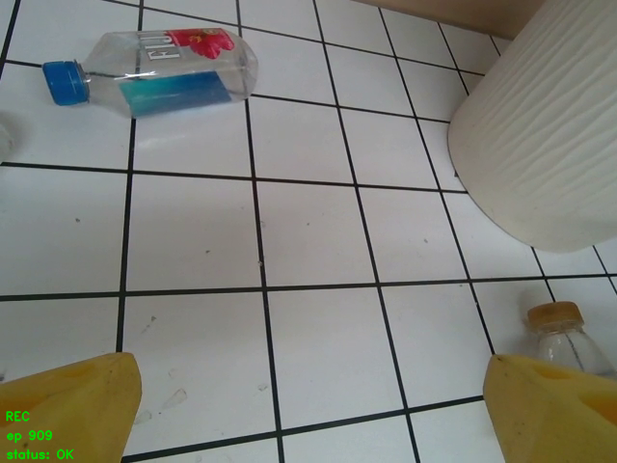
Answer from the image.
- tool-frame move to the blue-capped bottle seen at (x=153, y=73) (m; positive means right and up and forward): -0.124, +0.053, +0.257
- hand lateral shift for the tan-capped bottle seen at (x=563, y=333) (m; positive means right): +0.224
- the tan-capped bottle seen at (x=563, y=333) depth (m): 0.334
